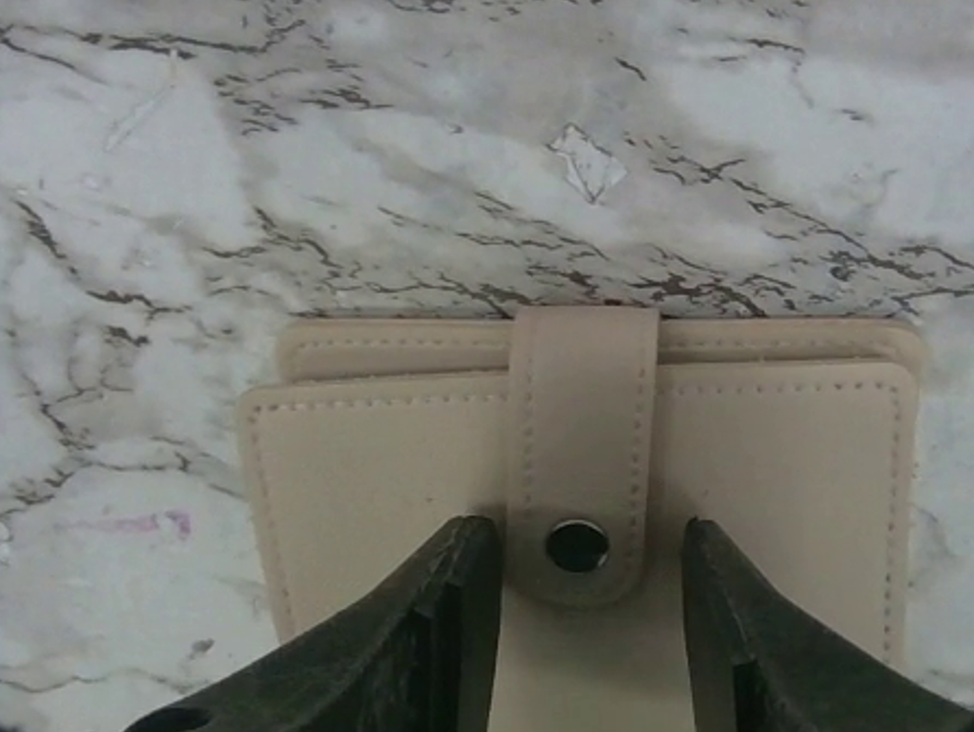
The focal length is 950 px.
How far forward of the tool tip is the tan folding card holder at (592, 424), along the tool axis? 0.011 m
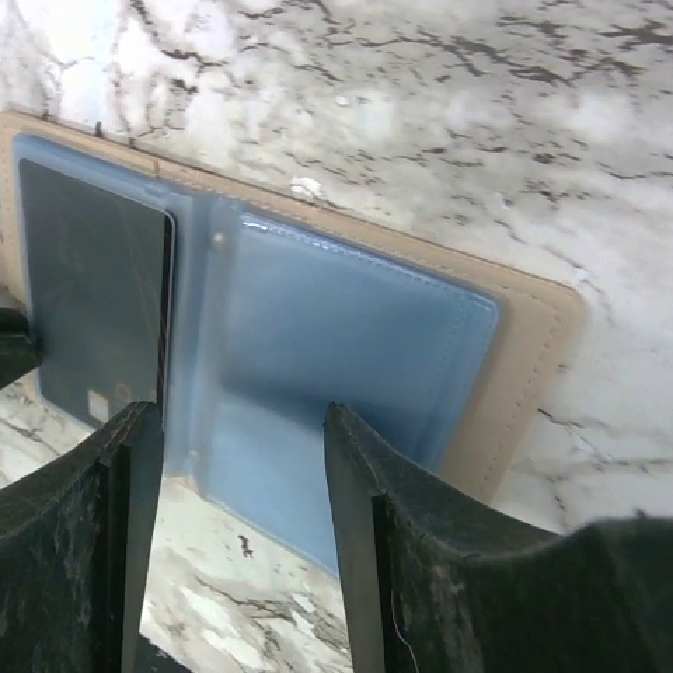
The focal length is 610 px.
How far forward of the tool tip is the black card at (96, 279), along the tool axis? 0.044 m
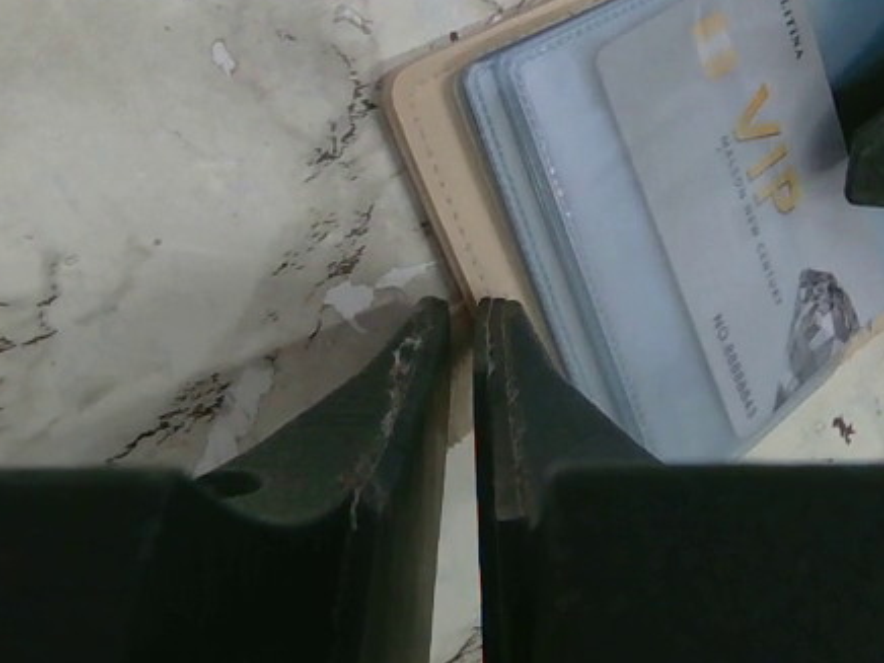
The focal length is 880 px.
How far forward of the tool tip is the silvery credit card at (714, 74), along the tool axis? 0.045 m
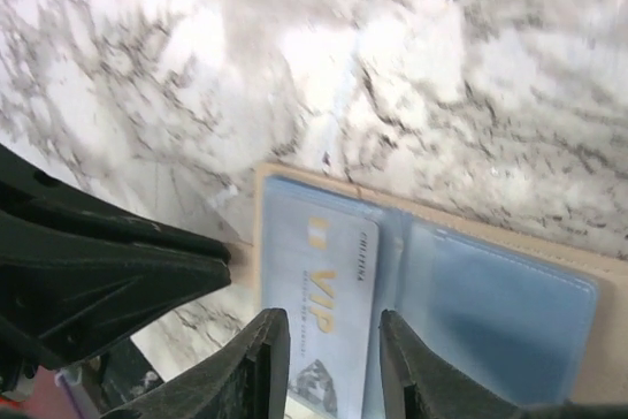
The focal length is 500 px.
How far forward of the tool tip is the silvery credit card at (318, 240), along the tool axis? 0.046 m
